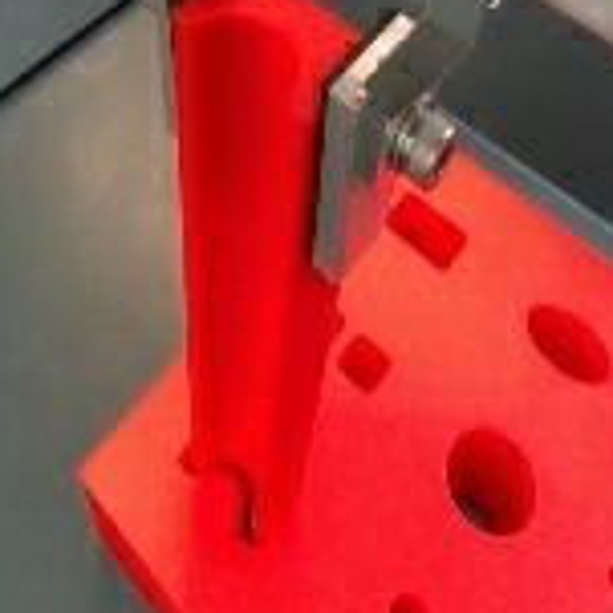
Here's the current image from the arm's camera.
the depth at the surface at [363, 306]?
29.2 centimetres
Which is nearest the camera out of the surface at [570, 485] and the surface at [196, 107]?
the surface at [196, 107]
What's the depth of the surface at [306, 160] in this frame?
11.2 centimetres
